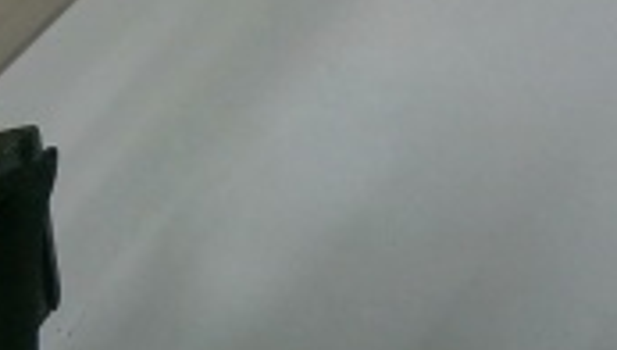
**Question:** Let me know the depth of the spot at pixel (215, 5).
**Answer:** 192 mm

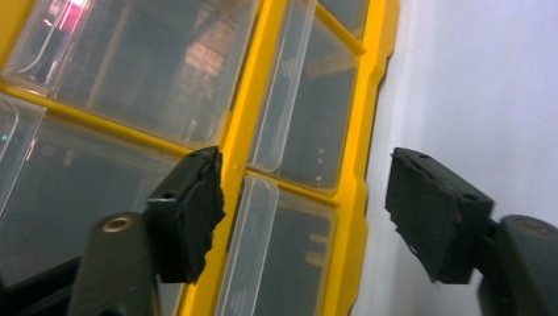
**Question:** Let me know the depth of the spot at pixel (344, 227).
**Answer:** 189 mm

